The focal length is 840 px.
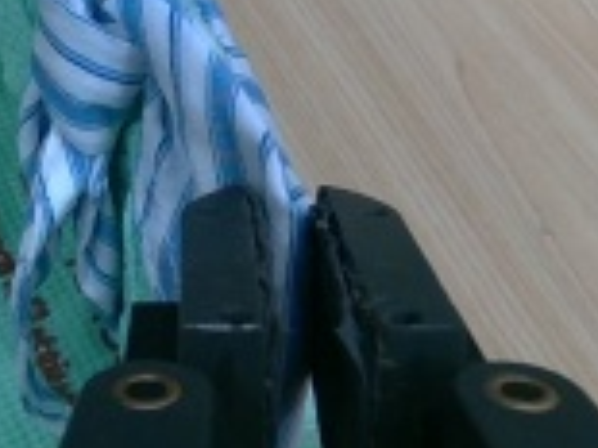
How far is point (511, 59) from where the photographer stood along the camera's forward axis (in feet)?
0.87

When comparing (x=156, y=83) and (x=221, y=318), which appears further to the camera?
(x=156, y=83)

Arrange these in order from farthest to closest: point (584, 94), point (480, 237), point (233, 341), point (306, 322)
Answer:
point (584, 94) > point (480, 237) > point (306, 322) > point (233, 341)

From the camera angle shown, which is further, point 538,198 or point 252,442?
point 538,198

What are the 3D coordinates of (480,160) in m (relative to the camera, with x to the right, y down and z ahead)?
(0.051, -0.018, 0.247)

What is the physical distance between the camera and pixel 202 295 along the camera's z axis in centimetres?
7.8

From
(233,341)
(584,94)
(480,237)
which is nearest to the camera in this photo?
(233,341)

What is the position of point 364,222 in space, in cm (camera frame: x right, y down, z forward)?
(0.7, 0.0, 9.6)

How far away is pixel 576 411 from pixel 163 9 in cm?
6.0

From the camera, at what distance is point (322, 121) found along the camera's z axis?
23.6cm

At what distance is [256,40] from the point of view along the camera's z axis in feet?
0.79

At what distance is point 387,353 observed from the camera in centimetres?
7.6

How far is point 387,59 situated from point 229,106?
166mm

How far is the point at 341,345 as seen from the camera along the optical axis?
0.08 meters

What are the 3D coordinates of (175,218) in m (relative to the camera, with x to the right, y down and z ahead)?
(-0.015, -0.001, 0.100)

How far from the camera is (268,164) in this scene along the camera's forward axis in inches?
3.67

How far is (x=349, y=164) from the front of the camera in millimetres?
234

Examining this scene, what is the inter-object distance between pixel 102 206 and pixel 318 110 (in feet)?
0.43

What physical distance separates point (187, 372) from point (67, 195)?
4.5 centimetres

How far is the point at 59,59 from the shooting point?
101 millimetres

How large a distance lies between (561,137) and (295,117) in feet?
0.27

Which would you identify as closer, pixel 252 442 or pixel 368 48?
pixel 252 442
